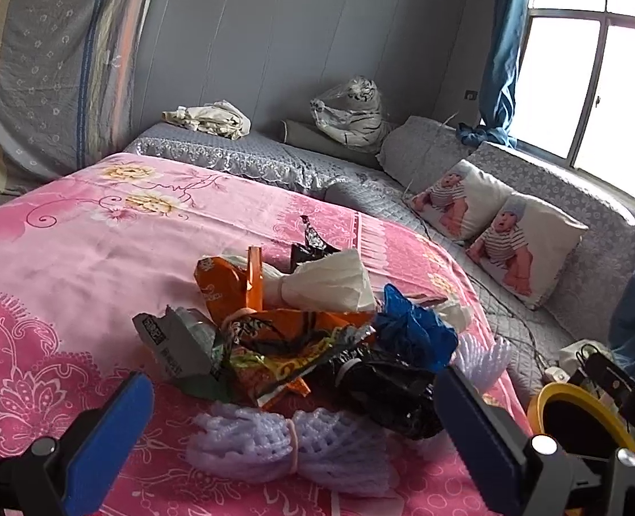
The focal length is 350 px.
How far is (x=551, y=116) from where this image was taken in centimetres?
168.2

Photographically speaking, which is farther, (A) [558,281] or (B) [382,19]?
(B) [382,19]

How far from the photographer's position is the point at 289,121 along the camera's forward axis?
2.223 meters

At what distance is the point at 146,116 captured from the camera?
82.50 inches

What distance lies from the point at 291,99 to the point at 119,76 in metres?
1.206

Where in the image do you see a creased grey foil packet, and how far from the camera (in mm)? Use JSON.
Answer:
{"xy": [174, 343], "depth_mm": 207}

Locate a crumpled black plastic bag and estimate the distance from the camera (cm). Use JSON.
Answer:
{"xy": [389, 394], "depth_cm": 21.3}

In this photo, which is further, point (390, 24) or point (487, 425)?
point (390, 24)

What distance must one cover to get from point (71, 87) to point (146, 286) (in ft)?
6.305

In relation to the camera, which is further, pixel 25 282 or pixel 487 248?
pixel 487 248

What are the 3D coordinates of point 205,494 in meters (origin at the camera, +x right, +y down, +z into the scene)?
(-0.061, 0.133, 0.157)

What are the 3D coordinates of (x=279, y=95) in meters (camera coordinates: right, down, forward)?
(-0.256, -1.158, 2.289)

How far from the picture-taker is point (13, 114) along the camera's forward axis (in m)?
1.346

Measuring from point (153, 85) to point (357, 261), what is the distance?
7.815ft

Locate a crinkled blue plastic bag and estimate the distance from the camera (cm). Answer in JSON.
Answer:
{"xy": [412, 332], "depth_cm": 28.1}

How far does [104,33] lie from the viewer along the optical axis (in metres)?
1.350

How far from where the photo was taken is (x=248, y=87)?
2.209m

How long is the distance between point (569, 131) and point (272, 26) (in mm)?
2020

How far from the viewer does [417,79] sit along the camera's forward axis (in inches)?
96.90

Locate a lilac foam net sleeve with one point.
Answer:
(293,448)

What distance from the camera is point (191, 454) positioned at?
15.3 cm
